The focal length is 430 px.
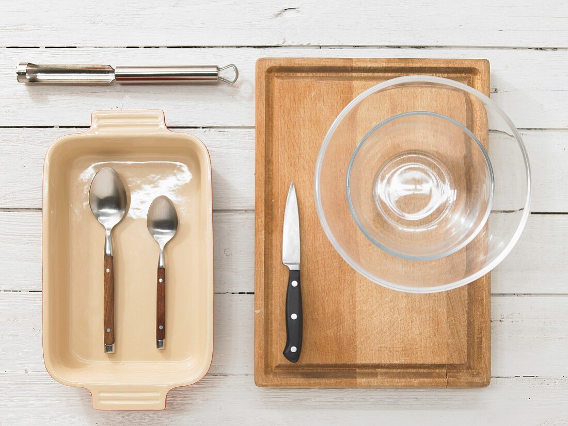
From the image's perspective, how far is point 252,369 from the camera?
0.62 m

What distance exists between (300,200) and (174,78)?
244mm

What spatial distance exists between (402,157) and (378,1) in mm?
255

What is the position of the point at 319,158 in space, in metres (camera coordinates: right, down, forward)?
(0.04, -0.07, 0.52)

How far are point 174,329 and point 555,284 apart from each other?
0.55 meters

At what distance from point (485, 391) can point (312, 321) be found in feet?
0.91

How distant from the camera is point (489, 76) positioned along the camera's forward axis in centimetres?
60

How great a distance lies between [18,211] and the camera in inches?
24.5

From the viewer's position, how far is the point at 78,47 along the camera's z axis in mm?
625

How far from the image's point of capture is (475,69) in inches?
23.7

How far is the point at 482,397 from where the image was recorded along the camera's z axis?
63 cm

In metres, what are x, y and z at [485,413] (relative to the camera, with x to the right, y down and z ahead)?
(0.29, 0.29, 0.63)

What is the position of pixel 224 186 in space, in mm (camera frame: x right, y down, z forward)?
(-84, -37, 618)

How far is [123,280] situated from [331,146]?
1.11 feet

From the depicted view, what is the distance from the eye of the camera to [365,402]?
62 cm

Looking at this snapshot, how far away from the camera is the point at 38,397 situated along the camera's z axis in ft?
2.05

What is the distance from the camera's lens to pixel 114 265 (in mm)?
596

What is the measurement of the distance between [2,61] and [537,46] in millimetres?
776
